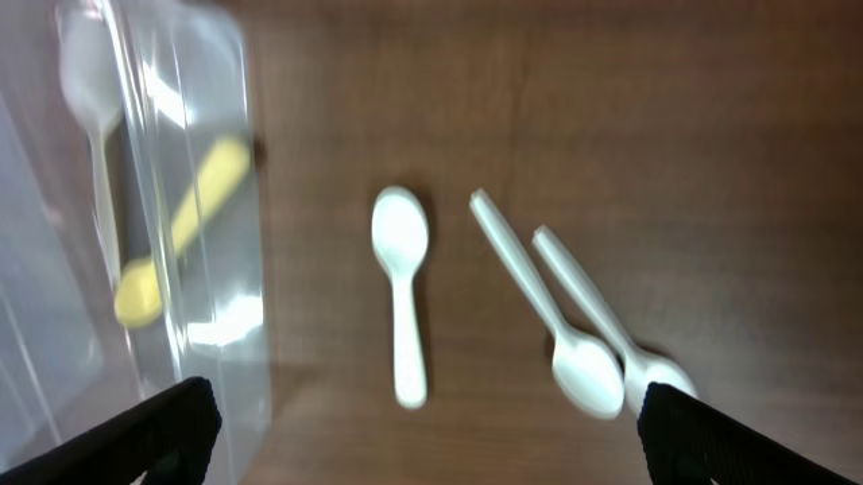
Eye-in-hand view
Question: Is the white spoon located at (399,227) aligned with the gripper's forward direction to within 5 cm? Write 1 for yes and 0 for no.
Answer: 1

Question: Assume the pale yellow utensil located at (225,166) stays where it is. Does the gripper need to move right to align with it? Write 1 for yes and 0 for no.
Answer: 0

